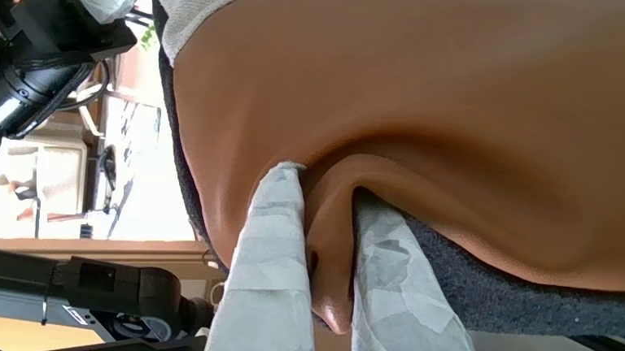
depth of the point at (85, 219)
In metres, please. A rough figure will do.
4.33
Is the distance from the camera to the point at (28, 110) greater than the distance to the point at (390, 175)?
Yep.
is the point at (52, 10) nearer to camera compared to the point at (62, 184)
Yep.
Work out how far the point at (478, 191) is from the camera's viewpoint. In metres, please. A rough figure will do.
0.13
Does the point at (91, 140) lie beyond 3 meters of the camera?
Yep.
